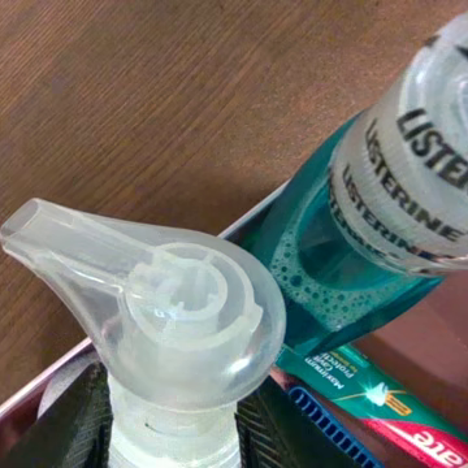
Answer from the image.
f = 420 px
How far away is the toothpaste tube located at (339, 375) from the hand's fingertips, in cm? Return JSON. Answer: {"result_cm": 12.8}
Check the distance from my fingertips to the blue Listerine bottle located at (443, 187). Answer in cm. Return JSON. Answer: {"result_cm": 6.9}
